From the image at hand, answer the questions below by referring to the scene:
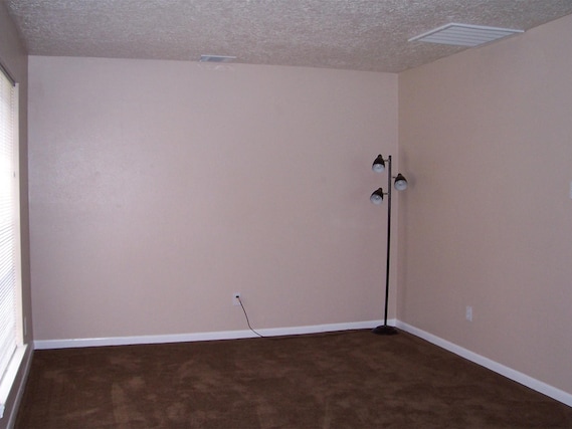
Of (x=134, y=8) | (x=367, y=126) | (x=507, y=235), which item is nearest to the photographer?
(x=134, y=8)

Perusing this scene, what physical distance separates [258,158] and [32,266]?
216 cm

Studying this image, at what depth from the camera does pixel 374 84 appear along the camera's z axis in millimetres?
5450

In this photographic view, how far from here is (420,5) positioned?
3.38m

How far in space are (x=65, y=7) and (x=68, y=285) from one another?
2378mm

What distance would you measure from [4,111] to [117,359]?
2.10m

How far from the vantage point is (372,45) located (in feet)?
14.4

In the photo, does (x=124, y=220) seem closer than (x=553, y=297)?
No

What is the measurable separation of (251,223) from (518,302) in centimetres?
233

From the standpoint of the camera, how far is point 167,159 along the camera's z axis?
4.92m

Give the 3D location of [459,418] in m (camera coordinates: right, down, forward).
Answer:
(1.05, 1.23, 3.41)

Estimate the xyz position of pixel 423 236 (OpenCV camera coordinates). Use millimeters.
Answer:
(1254, 202, 5135)

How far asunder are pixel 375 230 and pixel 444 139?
3.85ft

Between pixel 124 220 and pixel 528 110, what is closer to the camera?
pixel 528 110

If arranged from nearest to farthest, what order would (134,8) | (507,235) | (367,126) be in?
(134,8)
(507,235)
(367,126)

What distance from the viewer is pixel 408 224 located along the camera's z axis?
5.37 meters

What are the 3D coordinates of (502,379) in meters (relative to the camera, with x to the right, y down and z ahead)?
(1.55, 1.19, 4.06)

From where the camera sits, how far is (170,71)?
16.0ft

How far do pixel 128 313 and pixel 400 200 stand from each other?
277cm

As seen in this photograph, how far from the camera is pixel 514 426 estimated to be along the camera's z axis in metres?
3.30

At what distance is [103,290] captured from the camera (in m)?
4.83

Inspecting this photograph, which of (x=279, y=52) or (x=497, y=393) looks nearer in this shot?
(x=497, y=393)

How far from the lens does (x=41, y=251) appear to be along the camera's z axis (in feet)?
15.4
